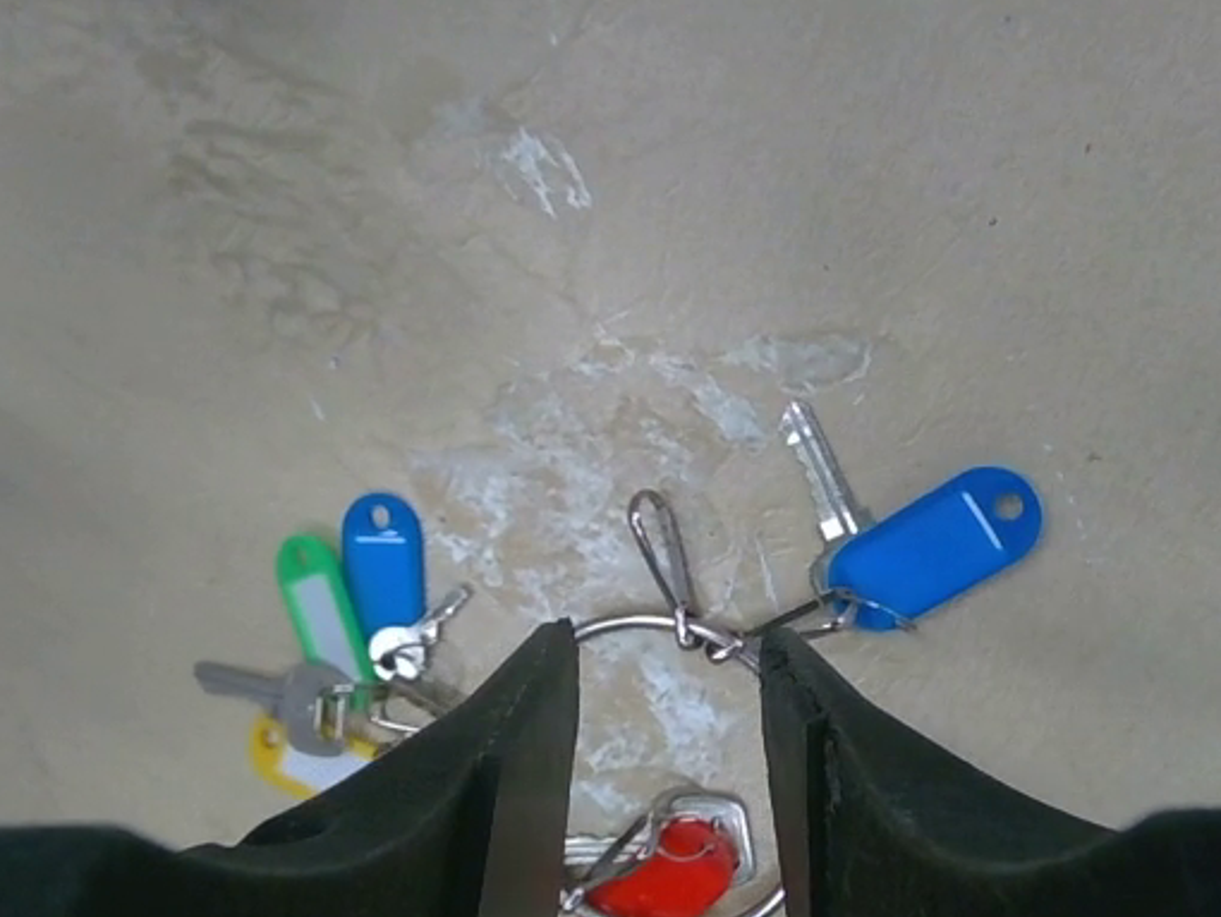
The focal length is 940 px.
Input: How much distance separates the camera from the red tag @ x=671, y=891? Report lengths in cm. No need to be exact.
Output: Looks like 23 centimeters.
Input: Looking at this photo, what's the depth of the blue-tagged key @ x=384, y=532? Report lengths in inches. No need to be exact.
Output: Looks like 9 inches.
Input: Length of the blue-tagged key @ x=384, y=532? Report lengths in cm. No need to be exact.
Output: 3 centimeters.
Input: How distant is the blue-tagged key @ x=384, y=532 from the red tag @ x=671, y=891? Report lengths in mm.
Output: Somewhere around 116 millimeters.
